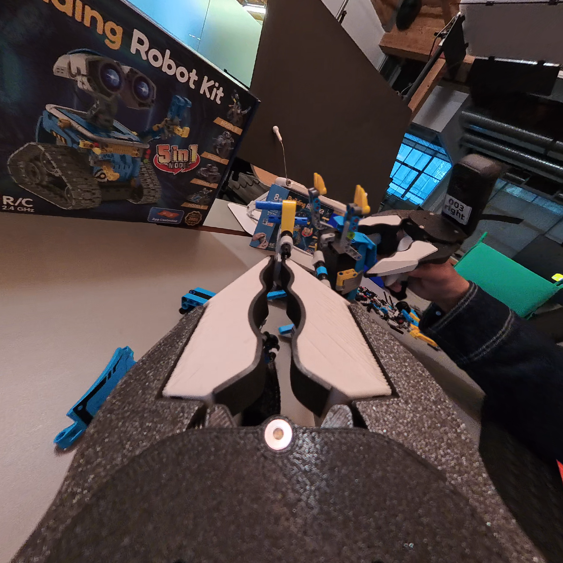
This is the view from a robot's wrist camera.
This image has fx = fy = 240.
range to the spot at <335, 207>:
0.54 m
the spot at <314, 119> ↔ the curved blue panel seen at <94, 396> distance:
0.52 m
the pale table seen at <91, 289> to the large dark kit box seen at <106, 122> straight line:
0.17 m
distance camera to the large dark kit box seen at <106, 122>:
0.25 m
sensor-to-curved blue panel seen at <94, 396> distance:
0.15 m
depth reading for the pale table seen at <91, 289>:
0.23 m
